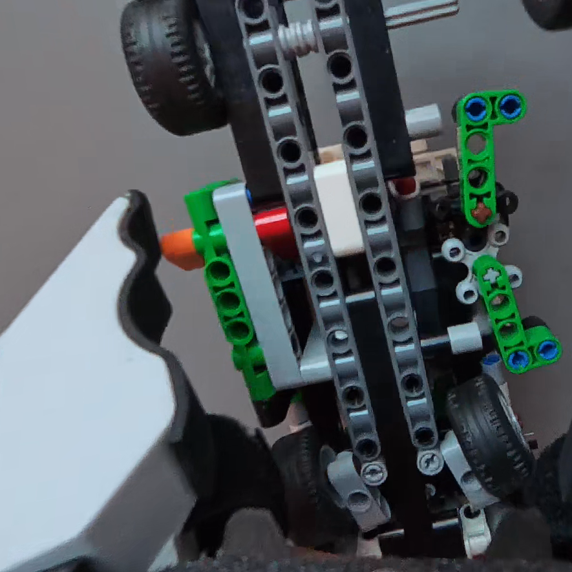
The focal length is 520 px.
Q: From the camera's point of view, which is nearer: the spot at <552, 198> or the spot at <94, 349>?
A: the spot at <94, 349>
Q: Report the depth value at the spot at <529, 422>. (Unit: centimeters)
A: 22.3 centimeters
Q: Based on this photo, what's the distance between the spot at <529, 422> and the spot at <94, 349> in centimeters?
A: 19.8 centimeters
Q: Checking: how far is the spot at <413, 171> from my camera right now in centimeters?
A: 11.6 centimeters
Q: How far into the scene is the spot at <122, 519>, counting from the camera in centimeters?
A: 7.1 centimeters
Q: Find the depth of the spot at <125, 346>. (Unit: centimeters)
A: 9.2 centimeters
Q: Measure how far the spot at <125, 346> and the spot at <552, 198> are from each other. (Unit: centimeters)
A: 17.1 centimeters
Q: Work out how far the spot at <413, 171> is from the spot at <122, 519>. (Unit: centimeters)
A: 8.6 centimeters
